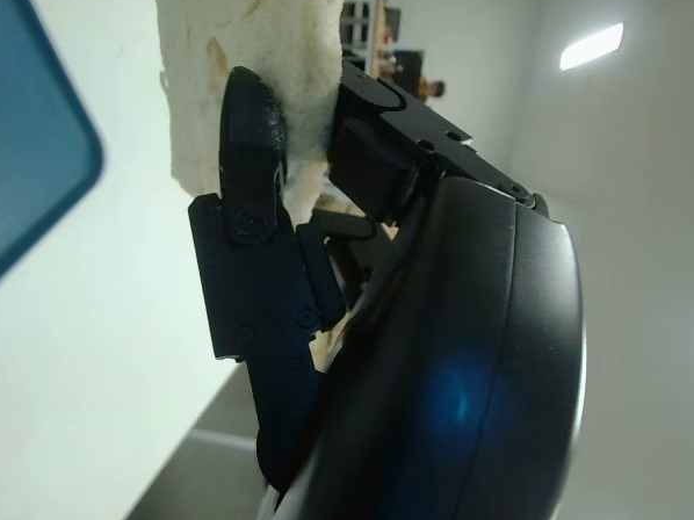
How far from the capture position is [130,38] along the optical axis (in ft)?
1.057

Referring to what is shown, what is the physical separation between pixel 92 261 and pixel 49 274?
0.137 ft

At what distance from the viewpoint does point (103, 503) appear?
1.250 feet

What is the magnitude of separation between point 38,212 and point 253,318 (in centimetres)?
29.3

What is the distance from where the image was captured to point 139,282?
38.4 centimetres

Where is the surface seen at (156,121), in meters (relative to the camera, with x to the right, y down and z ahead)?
(-0.209, -0.152, 0.372)

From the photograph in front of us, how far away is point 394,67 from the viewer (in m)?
3.885

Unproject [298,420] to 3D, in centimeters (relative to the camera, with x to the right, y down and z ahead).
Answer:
(-1.0, 3.3, 7.1)

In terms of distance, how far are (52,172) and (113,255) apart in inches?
3.88

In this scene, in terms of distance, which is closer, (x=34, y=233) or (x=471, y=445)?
(x=471, y=445)

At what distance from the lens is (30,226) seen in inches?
10.06

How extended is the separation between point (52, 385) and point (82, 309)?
69mm

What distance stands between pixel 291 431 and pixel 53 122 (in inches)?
12.79

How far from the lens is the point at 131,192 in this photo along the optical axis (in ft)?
1.157

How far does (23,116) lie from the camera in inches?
9.37

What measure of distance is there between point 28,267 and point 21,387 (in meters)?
0.097

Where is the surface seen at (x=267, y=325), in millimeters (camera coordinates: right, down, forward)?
(-17, 14, 74)

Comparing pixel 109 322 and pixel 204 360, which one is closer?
pixel 109 322

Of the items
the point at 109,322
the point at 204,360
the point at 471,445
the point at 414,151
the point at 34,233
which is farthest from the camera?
the point at 204,360

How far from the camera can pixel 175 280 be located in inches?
17.79

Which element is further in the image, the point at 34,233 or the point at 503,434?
the point at 34,233

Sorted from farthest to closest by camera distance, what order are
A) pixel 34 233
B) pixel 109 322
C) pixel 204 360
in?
pixel 204 360
pixel 109 322
pixel 34 233

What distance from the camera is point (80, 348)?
0.319 meters
